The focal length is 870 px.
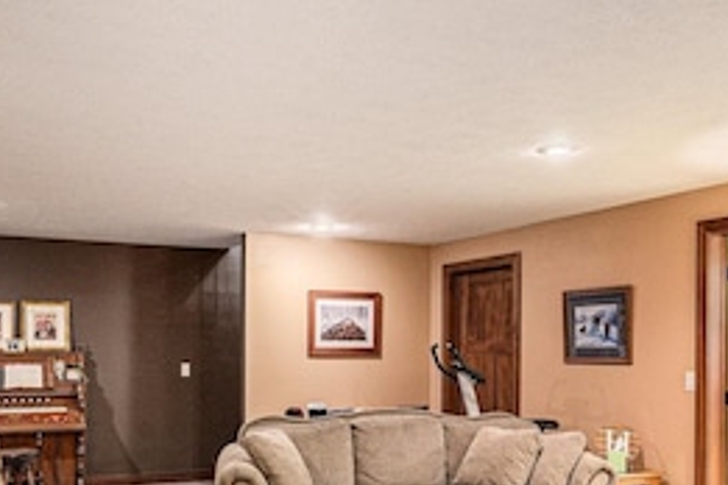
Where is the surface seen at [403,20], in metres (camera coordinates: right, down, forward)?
(0.12, -0.70, 2.95)

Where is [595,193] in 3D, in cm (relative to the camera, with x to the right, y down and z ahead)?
(152, -29, 596)

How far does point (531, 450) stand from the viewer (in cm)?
533

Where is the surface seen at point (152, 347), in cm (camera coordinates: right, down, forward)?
(-209, 104, 838)

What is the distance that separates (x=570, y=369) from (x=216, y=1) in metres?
4.75

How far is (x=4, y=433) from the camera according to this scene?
7.08 meters

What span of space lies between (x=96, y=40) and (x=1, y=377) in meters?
5.30

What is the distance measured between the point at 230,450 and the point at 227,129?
6.23 ft

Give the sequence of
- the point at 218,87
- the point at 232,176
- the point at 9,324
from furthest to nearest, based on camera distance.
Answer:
the point at 9,324 → the point at 232,176 → the point at 218,87

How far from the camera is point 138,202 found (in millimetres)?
6158

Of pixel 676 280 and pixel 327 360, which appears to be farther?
pixel 327 360

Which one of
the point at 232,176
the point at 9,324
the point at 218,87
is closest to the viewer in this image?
the point at 218,87

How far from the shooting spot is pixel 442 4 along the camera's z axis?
111 inches

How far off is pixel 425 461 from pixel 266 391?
8.23ft

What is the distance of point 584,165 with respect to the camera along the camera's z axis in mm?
5116

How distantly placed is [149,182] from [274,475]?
201cm

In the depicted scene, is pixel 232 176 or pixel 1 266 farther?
pixel 1 266

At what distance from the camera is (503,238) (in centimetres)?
763

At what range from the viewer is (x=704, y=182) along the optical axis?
559cm

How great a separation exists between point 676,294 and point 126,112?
3752 millimetres

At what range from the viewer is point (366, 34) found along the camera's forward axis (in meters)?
3.07

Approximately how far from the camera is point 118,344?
824 centimetres
